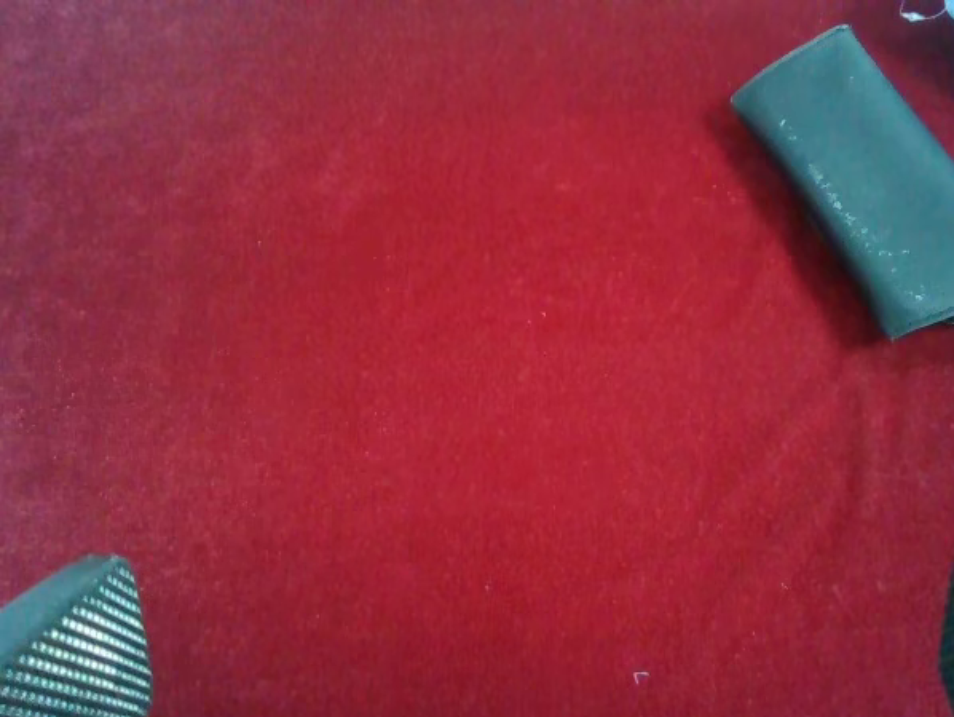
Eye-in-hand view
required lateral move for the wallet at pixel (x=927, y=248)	right
